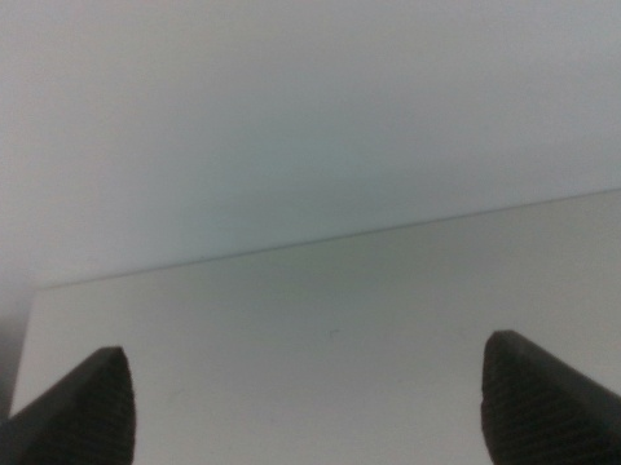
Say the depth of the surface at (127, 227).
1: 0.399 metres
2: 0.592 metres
2
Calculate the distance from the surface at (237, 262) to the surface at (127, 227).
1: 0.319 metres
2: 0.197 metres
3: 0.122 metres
3
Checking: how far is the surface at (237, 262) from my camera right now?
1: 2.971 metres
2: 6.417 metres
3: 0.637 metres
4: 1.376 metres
3
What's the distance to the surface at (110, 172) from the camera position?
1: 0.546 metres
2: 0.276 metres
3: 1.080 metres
1
